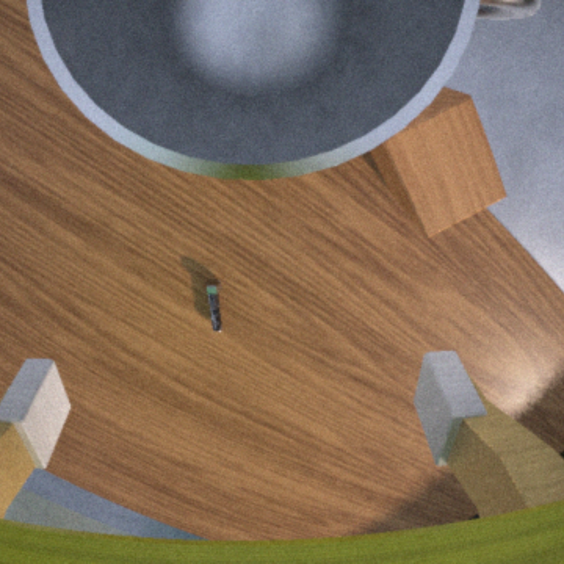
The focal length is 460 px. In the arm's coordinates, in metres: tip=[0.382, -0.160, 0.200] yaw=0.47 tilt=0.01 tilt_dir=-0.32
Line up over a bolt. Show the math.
Bolt: at (213, 300)
Spot straight below the gripper: (246, 214)
Offset right in the picture ~ -0.017 m
Offset up in the picture ~ -0.042 m
Picture right, in the arm's axes = (cos(yaw), sin(yaw)) = (cos(0.47), sin(0.47)) = (0.892, 0.453)
Picture up, in the arm's axes = (-sin(yaw), cos(yaw)) = (-0.453, 0.892)
Move = offset right * picture right + offset up * picture up = -0.017 * (0.892, 0.453) + (-0.042) * (-0.453, 0.892) = (0.004, -0.045) m
Target = tip + move = (0.382, -0.160) + (0.004, -0.045) = (0.386, -0.205) m
Distance to move = sqrt(0.004**2 + (-0.045)**2) = 0.045 m
Lined up before moving (within 0.02 m)? 0.045 >= 0.02, so no
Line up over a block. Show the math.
Block: at (441, 163)
Spot straight below the gripper: (246, 214)
Offset right in the picture ~ 0.066 m
Offset up in the picture ~ 0.038 m
Picture right, in the arm's axes = (cos(yaw), sin(yaw)) = (cos(0.47), sin(0.47)) = (0.892, 0.453)
Picture up, in the arm's axes = (-sin(yaw), cos(yaw)) = (-0.453, 0.892)
Move = offset right * picture right + offset up * picture up = 0.066 * (0.892, 0.453) + 0.038 * (-0.453, 0.892) = (0.042, 0.064) m
Target = tip + move = (0.382, -0.160) + (0.042, 0.064) = (0.424, -0.096) m
Distance to move = sqrt(0.042**2 + 0.064**2) = 0.077 m
Lined up before moving (within 0.02 m)? 0.077 >= 0.02, so no
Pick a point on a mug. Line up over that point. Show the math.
Mug: at (256, 63)
Spot straight below the gripper: (246, 214)
Offset right in the picture ~ 0.006 m
Offset up in the picture ~ 0.067 m
Picture right, in the arm's axes = (cos(yaw), sin(yaw)) = (cos(0.47), sin(0.47)) = (0.892, 0.453)
Picture up, in the arm's axes = (-sin(yaw), cos(yaw)) = (-0.453, 0.892)
Move = offset right * picture right + offset up * picture up = 0.006 * (0.892, 0.453) + 0.067 * (-0.453, 0.892) = (-0.025, 0.062) m
Target = tip + move = (0.382, -0.160) + (-0.025, 0.062) = (0.357, -0.098) m
Distance to move = sqrt((-0.025)**2 + 0.062**2) = 0.067 m
Lined up before moving (within 0.02 m)? 0.067 >= 0.02, so no
